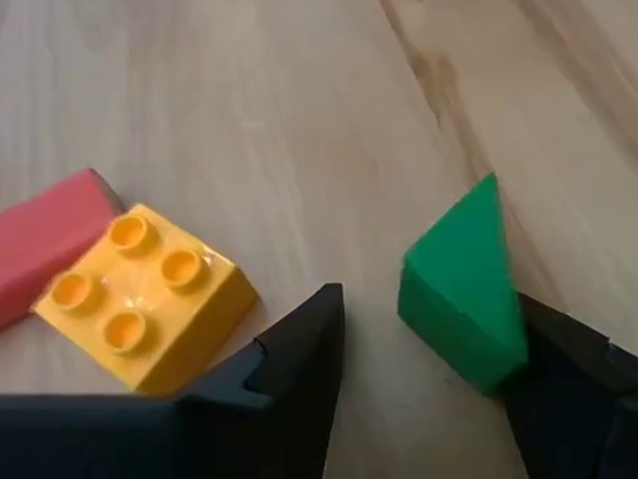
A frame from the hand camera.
Shift needed to aim at the yellow block seen at 147,298, excluding any forward motion, in millimetres?

left by 59; up by 10

Should the end effector go left or right so it's aligned with the long pink block seen at 4,266?

left

Estimate how far from the lens the yellow block seen at 147,298 is. Answer in millimetres. Digits only.

95

how far from the small green block seen at 464,288 are the gripper tips right now
Answer in millimetres. Digits only.

24

